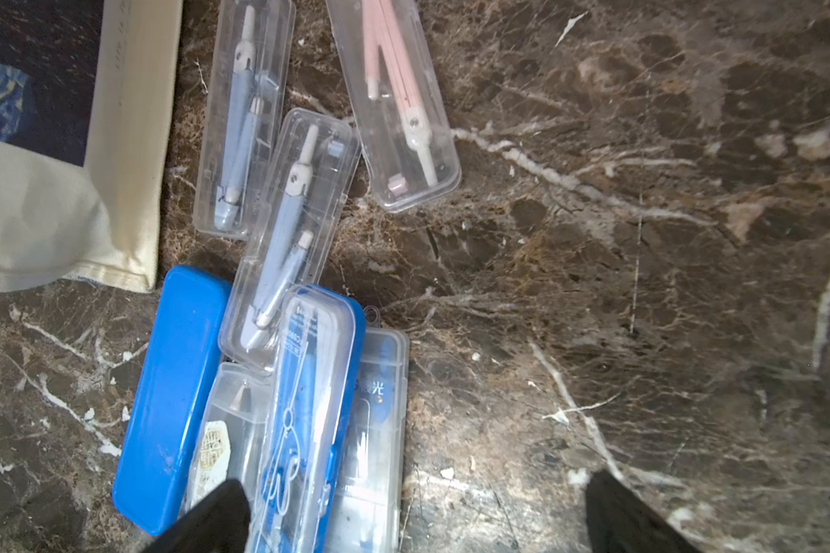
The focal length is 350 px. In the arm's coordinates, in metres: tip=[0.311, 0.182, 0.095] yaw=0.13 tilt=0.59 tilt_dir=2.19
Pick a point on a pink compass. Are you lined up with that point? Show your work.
Pink compass: pixel (404, 80)
Where the gripper would land: (467, 412)
Gap right in the image ≈ -0.030 m
Gap up in the image ≈ 0.158 m
Image right, in the arm's axes = (cos(yaw), sin(yaw)) = (cos(0.13), sin(0.13)) = (0.992, 0.130)
Image up, in the arm's axes = (-sin(yaw), cos(yaw)) = (-0.130, 0.992)
Move = gap right × image right + gap up × image up = -0.030 × (0.992, 0.130) + 0.158 × (-0.130, 0.992) = (-0.050, 0.153) m
New position = tip + move = (0.311, 0.182) + (-0.050, 0.153) = (0.261, 0.335) m
Length of the move = √((-0.050)² + 0.153²) = 0.161 m
Lined up (within 0.02 m)? 0.161 ≥ 0.02, so no
